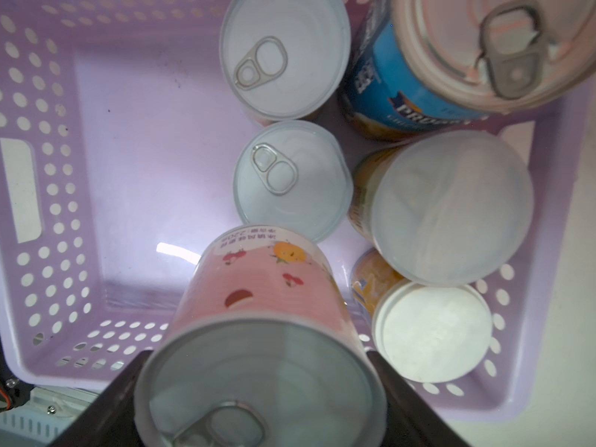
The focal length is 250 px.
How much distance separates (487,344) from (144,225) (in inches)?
10.77

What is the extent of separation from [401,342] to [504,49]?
5.76 inches

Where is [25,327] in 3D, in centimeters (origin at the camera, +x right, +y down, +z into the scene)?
(-19.8, 7.1, 15.6)

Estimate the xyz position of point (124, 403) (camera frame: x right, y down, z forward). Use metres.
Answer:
(-0.050, 0.048, 0.066)

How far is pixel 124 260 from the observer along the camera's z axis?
0.741 feet

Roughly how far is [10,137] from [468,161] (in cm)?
28.4

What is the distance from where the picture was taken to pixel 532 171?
152mm

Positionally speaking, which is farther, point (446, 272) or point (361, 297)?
point (361, 297)

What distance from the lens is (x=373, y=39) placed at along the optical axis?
0.12m

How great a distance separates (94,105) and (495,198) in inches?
11.79

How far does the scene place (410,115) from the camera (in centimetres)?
13.6

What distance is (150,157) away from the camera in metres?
0.21

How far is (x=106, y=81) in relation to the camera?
0.20m

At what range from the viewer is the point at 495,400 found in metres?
0.17

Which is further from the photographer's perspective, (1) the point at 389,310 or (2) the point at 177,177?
(2) the point at 177,177

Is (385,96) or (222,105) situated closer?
(385,96)

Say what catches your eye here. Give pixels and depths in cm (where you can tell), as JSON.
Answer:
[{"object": "big blue-labelled tin", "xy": [401, 84], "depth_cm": 12.0}, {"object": "pink-labelled tin", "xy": [257, 295]}, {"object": "lilac basket", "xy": [157, 162], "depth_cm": 21.2}]

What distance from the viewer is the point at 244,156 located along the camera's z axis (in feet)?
0.52
